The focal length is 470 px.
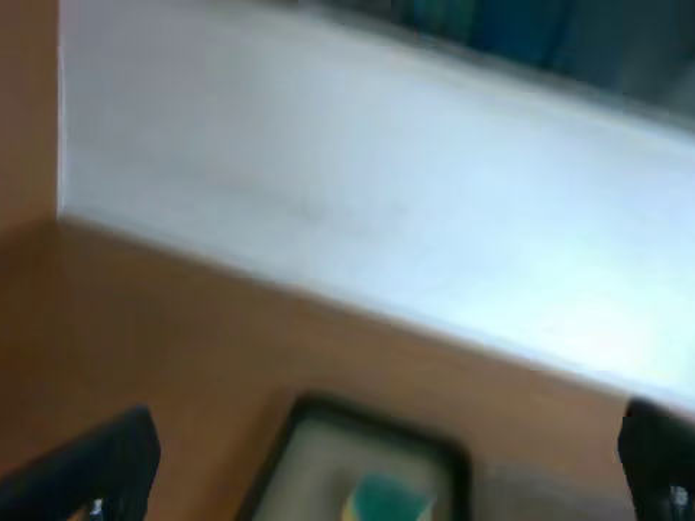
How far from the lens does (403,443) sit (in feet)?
1.626

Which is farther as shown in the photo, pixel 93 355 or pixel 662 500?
pixel 93 355

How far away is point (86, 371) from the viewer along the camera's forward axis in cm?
51.0

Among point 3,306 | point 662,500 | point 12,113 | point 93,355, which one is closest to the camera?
point 662,500

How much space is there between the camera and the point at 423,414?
566 mm

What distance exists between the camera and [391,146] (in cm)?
65.5

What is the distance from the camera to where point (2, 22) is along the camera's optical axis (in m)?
0.605

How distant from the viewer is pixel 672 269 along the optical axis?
0.636 m

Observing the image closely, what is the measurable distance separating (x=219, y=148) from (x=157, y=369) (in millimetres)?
334

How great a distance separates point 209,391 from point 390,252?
327 mm

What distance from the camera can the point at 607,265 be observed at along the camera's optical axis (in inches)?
25.74

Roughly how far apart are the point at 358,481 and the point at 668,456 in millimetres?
423

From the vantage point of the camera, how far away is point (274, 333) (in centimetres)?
64.6

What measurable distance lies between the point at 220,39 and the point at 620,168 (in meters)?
0.567

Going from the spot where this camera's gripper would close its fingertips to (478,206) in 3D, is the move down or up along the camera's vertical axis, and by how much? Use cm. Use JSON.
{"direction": "up", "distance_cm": 11.2}

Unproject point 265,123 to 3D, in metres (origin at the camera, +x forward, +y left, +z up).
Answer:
(0.680, 0.114, 0.194)

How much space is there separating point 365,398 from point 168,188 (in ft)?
1.458

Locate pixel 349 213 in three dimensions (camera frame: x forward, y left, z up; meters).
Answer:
(0.706, -0.005, 0.070)

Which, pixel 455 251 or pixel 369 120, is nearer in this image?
pixel 369 120

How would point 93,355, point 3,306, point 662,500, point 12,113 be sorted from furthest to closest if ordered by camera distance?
point 12,113 > point 3,306 > point 93,355 > point 662,500

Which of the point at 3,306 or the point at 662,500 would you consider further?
the point at 3,306

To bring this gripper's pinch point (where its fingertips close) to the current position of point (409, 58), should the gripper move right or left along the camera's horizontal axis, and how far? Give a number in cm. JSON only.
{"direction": "right", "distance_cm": 7.3}

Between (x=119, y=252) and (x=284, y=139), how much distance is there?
0.301 meters

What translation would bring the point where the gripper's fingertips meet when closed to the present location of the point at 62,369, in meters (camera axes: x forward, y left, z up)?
(0.408, 0.295, -0.077)

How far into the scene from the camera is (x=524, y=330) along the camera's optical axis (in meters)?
0.721

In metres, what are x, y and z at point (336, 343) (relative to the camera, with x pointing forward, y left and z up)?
(0.658, 0.014, -0.116)

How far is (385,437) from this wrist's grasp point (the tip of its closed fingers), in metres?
0.434
